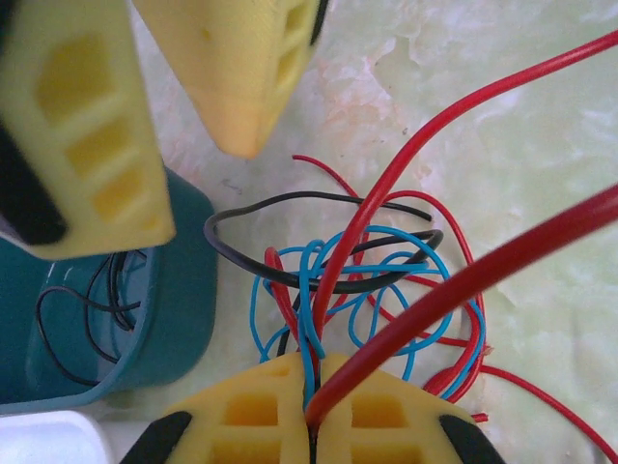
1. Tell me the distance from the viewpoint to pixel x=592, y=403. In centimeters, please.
14.3
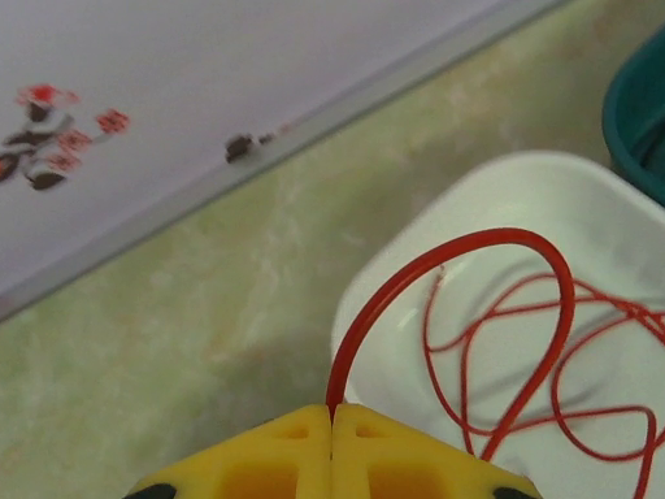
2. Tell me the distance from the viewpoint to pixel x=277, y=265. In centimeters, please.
35.7
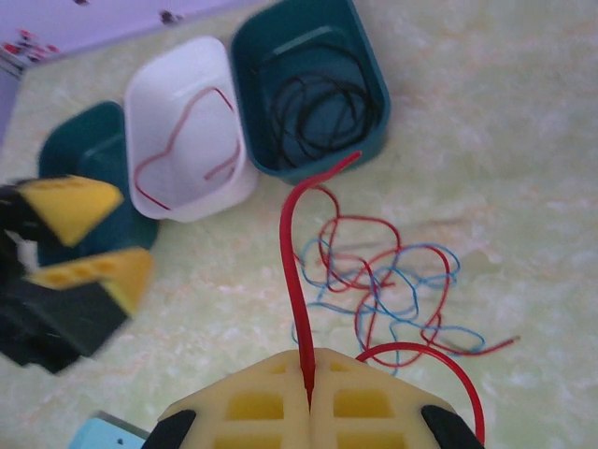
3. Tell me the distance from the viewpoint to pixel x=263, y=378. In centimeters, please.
7.5
